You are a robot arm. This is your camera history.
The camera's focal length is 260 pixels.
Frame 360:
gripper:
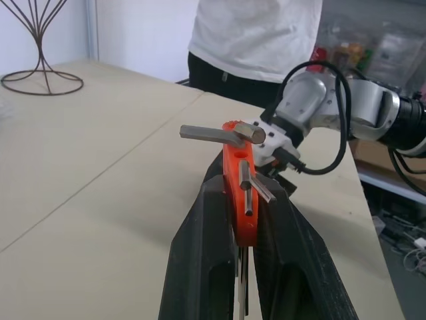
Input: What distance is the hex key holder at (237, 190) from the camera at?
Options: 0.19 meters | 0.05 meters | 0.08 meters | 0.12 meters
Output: 0.08 meters
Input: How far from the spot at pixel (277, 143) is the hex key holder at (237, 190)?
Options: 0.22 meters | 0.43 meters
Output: 0.22 meters
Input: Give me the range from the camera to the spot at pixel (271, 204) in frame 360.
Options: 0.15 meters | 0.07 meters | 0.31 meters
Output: 0.07 meters
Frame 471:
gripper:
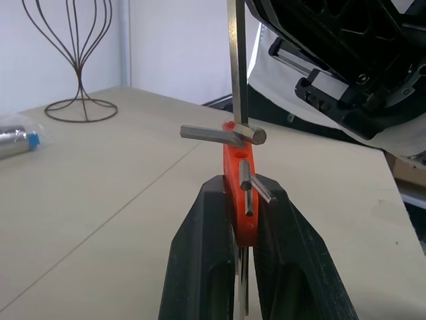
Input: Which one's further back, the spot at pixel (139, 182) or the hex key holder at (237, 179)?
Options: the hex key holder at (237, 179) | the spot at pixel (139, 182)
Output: the spot at pixel (139, 182)
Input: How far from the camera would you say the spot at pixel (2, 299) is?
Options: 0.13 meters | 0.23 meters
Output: 0.23 meters
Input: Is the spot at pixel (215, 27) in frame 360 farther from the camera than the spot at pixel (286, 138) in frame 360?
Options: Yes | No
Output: Yes
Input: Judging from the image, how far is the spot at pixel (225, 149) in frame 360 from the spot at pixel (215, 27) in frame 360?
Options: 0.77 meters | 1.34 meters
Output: 0.77 meters
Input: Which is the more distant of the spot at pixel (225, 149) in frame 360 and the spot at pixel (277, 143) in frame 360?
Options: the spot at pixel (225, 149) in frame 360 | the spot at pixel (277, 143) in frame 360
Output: the spot at pixel (277, 143) in frame 360
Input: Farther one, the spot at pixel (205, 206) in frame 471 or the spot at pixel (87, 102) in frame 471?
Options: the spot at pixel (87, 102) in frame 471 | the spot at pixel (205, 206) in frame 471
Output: the spot at pixel (87, 102) in frame 471
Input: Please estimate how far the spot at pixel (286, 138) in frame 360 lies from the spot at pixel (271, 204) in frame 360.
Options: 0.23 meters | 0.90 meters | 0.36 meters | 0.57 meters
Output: 0.23 meters
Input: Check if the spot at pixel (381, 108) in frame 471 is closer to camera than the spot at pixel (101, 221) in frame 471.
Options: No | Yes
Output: Yes
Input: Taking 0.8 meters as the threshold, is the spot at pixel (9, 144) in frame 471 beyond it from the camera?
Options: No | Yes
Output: No
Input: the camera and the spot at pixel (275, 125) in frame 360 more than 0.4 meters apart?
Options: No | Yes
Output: No
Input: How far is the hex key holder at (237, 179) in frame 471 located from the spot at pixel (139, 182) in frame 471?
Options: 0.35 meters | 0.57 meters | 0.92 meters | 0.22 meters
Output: 0.35 meters
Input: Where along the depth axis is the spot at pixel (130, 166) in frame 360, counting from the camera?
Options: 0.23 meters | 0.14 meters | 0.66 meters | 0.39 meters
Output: 0.39 meters
